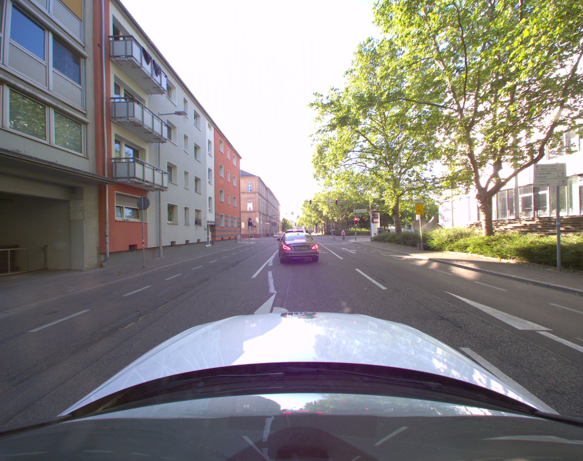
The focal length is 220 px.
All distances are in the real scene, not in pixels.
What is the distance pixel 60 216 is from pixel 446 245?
19143 millimetres

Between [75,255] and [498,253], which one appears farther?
[498,253]

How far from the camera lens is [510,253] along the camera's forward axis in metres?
9.11

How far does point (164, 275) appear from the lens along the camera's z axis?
825 centimetres

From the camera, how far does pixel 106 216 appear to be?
9.56 meters

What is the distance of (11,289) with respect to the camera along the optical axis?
6.17 m

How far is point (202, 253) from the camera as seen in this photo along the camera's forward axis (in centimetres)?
1581

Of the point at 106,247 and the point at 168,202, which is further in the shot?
the point at 168,202

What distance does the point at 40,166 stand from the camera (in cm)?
663

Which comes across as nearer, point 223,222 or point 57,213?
point 57,213

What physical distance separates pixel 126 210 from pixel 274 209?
2544 inches

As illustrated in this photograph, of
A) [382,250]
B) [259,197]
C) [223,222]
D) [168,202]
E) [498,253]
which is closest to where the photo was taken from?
[498,253]

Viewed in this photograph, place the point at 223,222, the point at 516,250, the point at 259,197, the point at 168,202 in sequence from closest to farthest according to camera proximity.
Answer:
the point at 516,250
the point at 168,202
the point at 223,222
the point at 259,197

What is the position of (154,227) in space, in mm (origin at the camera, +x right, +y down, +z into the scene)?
(-8338, -83, 12890)

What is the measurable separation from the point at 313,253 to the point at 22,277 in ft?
34.2

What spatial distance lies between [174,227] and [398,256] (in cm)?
1455

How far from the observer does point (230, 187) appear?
2744 centimetres

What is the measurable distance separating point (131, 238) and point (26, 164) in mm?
5335

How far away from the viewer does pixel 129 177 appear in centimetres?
996

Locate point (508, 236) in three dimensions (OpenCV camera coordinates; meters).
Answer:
(10.16, 0.34, 10.39)

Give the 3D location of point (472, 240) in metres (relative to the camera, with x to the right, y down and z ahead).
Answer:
(9.08, 0.59, 11.23)

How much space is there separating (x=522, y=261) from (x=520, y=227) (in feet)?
35.4

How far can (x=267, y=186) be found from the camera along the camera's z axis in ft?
194
